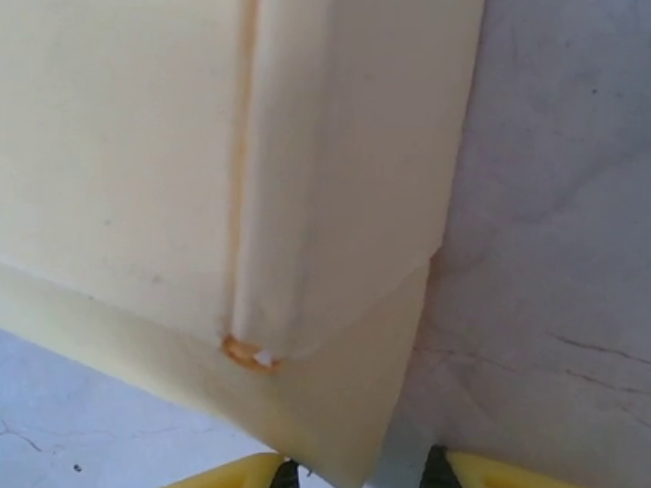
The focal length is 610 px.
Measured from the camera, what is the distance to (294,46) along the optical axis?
0.05 meters

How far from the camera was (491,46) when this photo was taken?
0.240ft

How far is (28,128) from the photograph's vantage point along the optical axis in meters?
0.07

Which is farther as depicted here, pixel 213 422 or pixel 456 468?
pixel 213 422

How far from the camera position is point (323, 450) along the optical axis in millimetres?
84

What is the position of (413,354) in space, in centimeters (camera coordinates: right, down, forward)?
(1.3, 1.6, 8.8)

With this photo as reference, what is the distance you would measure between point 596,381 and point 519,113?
35 millimetres

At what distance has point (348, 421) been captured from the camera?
0.08 metres

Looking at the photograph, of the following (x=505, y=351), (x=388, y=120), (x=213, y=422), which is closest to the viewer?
(x=388, y=120)

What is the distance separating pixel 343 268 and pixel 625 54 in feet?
0.13

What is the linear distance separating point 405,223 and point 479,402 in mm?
30

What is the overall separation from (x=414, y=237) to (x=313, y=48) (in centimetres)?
3.2

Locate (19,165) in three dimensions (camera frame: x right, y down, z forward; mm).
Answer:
(-33, -9, 67)

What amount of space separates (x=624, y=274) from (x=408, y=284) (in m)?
0.03

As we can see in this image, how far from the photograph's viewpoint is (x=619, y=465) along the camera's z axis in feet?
0.25

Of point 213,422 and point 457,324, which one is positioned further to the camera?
point 213,422

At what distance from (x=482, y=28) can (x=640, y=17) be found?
0.058 ft

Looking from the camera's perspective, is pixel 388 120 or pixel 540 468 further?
pixel 540 468

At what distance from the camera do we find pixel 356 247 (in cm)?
6.3

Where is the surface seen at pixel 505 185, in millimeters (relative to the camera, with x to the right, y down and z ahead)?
(23, -7, 76)

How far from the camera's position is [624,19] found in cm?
6.5

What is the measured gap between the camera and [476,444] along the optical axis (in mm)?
86

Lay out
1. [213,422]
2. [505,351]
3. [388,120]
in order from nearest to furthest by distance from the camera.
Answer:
1. [388,120]
2. [505,351]
3. [213,422]
